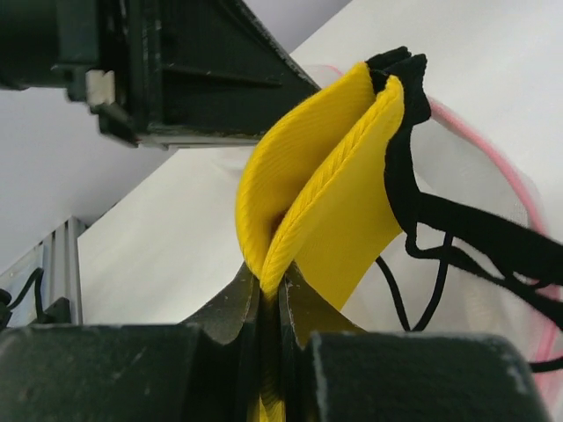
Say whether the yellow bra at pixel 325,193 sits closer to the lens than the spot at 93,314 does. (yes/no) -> yes
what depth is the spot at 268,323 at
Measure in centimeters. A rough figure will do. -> approximately 9 centimeters
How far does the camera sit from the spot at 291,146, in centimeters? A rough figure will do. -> approximately 11 centimeters
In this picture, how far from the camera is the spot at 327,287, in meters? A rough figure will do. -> approximately 0.14 meters
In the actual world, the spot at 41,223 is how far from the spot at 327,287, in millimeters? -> approximately 652 millimeters
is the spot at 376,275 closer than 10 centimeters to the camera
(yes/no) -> no
